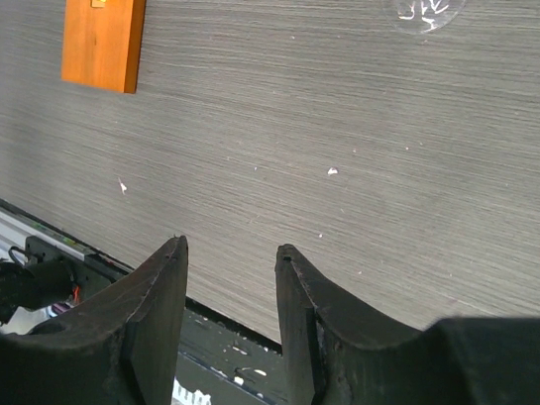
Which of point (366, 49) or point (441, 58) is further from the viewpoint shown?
point (366, 49)

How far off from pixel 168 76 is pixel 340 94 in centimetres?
20.5

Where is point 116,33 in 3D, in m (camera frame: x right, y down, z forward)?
(-0.179, -0.197, 0.483)

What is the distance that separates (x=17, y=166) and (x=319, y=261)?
0.51 m

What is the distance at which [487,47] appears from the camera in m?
0.33

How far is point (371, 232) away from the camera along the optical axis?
39.2 centimetres

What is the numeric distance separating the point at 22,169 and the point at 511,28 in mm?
650

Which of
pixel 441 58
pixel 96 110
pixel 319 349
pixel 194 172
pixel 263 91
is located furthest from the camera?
pixel 96 110

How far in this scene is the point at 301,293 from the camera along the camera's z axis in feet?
0.31

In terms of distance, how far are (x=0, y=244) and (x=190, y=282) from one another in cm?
40.9

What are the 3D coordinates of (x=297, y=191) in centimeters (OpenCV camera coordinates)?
(2.6, -1.1, 42.2)

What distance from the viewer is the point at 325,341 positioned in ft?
0.21

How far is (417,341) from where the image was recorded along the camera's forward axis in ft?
0.13

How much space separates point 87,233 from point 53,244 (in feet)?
0.25

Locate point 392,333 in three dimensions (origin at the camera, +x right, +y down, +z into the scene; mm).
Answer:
(11, 12, 41)

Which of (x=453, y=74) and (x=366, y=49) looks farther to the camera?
(x=366, y=49)

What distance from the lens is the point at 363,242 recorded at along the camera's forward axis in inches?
15.62

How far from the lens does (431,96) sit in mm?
355

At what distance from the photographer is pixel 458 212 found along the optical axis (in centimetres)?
35.7

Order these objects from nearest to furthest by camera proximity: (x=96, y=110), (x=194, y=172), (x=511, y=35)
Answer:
1. (x=511, y=35)
2. (x=194, y=172)
3. (x=96, y=110)

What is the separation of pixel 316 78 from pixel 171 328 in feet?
1.08

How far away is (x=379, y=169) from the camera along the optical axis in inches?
15.03

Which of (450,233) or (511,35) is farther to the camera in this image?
(450,233)
